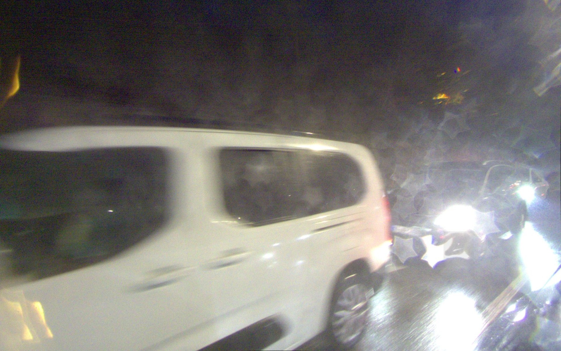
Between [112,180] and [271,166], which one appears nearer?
[112,180]

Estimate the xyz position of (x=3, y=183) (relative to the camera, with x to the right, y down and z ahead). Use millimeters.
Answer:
(-1059, 43, 1126)

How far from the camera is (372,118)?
18527 mm

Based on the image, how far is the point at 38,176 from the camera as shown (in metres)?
1.18

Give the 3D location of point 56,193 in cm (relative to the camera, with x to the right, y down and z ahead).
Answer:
(-88, 8, 116)

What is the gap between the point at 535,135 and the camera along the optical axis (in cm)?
3446

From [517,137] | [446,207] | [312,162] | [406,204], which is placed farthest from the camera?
[517,137]

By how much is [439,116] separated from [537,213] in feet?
58.5

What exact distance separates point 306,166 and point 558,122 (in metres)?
52.1

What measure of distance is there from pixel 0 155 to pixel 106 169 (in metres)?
0.36

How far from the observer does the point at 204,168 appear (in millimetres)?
1576

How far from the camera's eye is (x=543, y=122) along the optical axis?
114 feet

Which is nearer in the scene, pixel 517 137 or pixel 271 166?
pixel 271 166

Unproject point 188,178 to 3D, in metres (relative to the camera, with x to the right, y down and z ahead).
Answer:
(-0.48, 0.03, 1.57)

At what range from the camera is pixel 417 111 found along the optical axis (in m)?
19.7

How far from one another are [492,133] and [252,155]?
37023mm

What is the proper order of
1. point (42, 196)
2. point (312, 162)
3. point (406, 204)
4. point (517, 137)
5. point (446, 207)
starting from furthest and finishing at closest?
point (517, 137) > point (406, 204) > point (446, 207) > point (312, 162) > point (42, 196)

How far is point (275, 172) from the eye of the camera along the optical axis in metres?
2.10

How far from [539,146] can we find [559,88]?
59.2 feet

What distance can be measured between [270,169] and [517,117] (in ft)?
126

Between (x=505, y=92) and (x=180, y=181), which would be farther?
(x=505, y=92)

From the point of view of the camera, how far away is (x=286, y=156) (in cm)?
211

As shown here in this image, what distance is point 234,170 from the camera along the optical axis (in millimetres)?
1825
